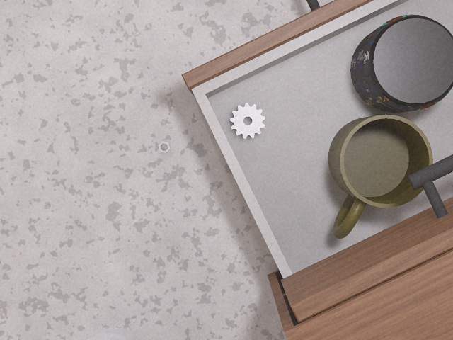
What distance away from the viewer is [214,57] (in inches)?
39.23

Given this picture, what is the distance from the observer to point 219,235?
1001 millimetres

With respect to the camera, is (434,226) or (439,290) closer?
(439,290)

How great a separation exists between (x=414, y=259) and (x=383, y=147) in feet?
0.913

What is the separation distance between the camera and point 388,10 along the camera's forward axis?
38.79 inches

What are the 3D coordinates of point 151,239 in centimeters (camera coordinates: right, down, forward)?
(-6.6, 6.2, 100.1)

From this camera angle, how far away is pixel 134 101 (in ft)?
3.273

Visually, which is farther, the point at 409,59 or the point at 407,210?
the point at 407,210

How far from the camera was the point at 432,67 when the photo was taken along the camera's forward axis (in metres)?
0.866

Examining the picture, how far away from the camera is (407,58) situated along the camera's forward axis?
866mm

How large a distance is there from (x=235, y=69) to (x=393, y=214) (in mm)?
213

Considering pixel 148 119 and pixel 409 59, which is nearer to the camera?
pixel 409 59

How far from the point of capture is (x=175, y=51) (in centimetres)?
99.6

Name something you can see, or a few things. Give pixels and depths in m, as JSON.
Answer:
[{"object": "mug", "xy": [376, 165], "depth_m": 0.985}, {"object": "jar", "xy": [404, 64], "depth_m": 0.866}]

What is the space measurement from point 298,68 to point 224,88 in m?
0.070

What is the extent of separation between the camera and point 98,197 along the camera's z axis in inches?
39.37

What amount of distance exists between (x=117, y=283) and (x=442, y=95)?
0.335 m

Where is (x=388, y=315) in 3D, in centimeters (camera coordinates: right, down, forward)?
(10.2, 9.1, 71.0)
